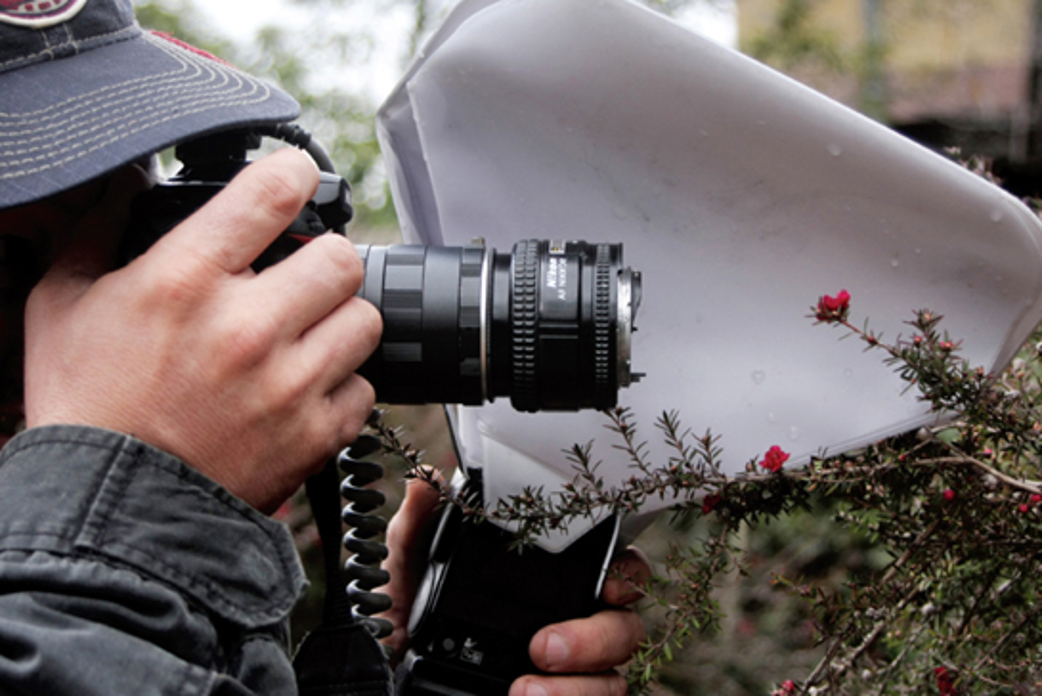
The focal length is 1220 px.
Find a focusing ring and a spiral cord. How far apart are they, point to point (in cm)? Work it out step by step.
Focusing ring: pixel (524, 324), depth ≈ 44.7 cm
Spiral cord: pixel (364, 534), depth ≈ 52.6 cm
Gap in the image plane ≈ 11.3 cm
Depth gap = 52.6 − 44.7 = 7.9 cm
Total distance = √(gap in the image plane² + depth gap²) = √(11.3² + 7.9²) = 13.8 cm
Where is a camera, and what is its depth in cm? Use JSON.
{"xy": [444, 295], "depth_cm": 44.9}
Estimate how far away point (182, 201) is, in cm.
42.9
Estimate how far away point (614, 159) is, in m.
0.443
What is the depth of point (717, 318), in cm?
44.8
